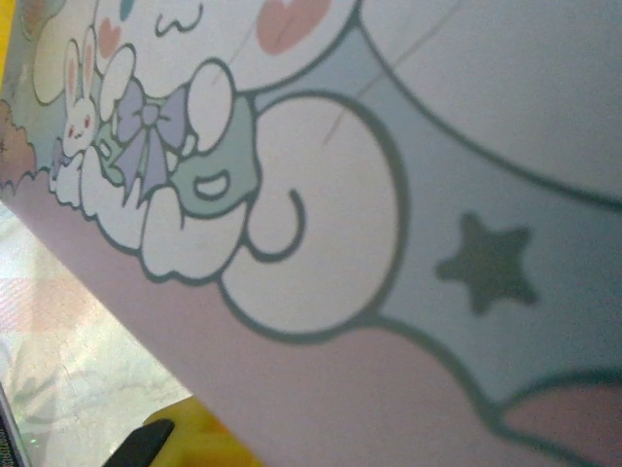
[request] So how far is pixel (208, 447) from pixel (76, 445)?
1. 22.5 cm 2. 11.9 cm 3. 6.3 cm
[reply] 1
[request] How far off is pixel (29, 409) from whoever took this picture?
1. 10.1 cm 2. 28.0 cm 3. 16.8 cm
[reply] 2
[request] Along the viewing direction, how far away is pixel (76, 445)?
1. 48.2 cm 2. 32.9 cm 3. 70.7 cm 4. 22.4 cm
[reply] 4
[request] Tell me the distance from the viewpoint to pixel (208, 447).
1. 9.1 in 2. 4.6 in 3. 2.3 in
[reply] 3
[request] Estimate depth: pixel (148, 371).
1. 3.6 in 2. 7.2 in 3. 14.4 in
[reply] 2
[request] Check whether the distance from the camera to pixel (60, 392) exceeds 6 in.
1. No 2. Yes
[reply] 2
